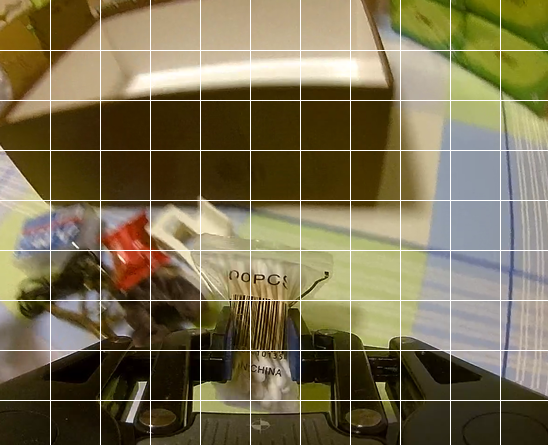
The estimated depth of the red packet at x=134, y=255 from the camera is 0.253 m.
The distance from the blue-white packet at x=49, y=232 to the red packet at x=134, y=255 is 0.099 m.
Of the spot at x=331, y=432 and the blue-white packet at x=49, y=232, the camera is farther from the blue-white packet at x=49, y=232.
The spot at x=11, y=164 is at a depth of 0.396 m.
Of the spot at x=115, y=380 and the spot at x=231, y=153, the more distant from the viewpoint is the spot at x=231, y=153.
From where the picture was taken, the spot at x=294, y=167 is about 0.251 m away.
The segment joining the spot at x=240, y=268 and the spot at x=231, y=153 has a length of 0.130 m.
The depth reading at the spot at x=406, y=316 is 0.227 m.
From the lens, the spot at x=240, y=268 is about 0.137 m away.
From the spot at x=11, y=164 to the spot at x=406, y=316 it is 0.525 m.
